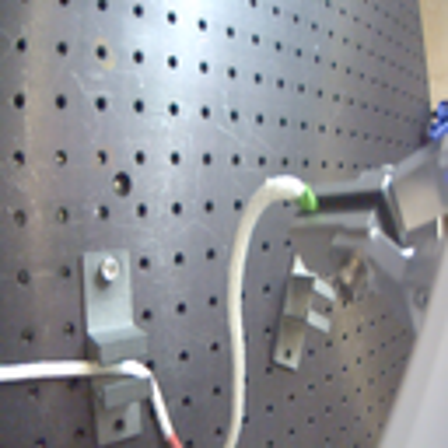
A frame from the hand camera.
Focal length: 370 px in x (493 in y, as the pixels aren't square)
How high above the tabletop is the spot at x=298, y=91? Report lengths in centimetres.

0

